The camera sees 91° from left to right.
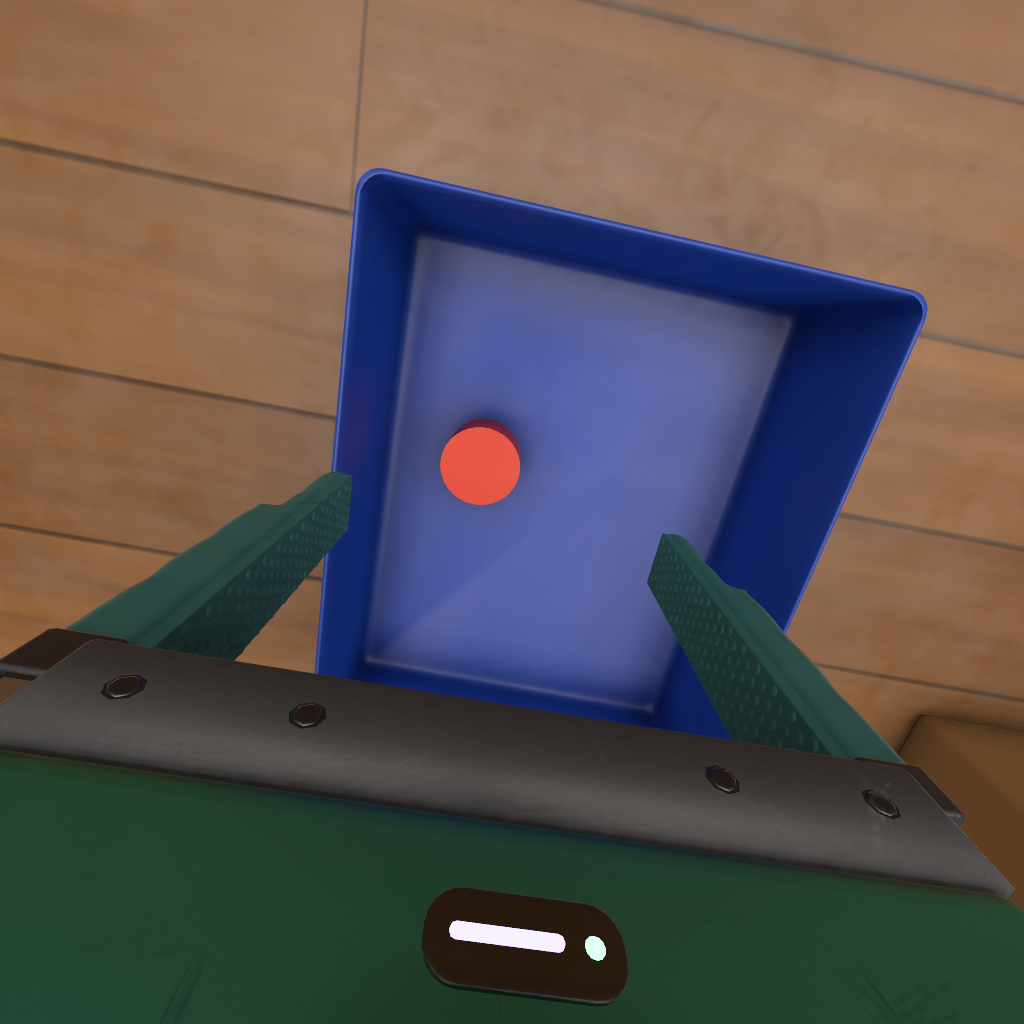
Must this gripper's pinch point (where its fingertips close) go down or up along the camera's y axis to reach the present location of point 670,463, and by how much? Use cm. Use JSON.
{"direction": "up", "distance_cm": 4.6}

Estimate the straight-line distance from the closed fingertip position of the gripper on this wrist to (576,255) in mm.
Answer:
207

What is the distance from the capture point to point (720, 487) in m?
0.392

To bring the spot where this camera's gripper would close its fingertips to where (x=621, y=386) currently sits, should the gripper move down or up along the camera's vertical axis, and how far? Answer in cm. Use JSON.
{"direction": "up", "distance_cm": 10.1}

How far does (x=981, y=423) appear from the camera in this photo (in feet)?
1.238

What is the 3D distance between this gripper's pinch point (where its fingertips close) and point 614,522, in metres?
0.213

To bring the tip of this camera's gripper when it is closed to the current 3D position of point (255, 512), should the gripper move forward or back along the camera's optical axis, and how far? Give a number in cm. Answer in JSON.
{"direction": "back", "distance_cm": 5.9}

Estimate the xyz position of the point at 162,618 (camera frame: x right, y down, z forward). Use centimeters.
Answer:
(-6.7, 2.1, 9.6)

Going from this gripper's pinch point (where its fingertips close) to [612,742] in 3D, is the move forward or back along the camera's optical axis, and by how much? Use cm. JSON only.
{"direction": "back", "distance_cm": 13.5}

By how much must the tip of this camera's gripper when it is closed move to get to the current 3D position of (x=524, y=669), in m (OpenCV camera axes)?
(0.014, 0.135, 0.242)

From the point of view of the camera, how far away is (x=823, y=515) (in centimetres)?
28.5

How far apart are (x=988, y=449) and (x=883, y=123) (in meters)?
0.248

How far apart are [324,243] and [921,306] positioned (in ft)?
1.158

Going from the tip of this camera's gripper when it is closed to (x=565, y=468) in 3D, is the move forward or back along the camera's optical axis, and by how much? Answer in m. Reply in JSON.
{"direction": "forward", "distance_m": 0.180}

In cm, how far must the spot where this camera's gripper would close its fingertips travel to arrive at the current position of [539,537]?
20.2

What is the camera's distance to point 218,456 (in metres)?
0.392

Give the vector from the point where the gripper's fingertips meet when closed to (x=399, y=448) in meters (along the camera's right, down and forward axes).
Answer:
(-0.084, -0.057, 0.177)

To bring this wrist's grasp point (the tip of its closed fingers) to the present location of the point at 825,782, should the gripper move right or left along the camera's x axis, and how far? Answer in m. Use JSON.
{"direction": "right", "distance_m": 0.050}

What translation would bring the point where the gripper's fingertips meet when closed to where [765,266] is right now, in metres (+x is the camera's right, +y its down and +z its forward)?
(0.126, -0.127, 0.034)

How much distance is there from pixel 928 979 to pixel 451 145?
40.2cm
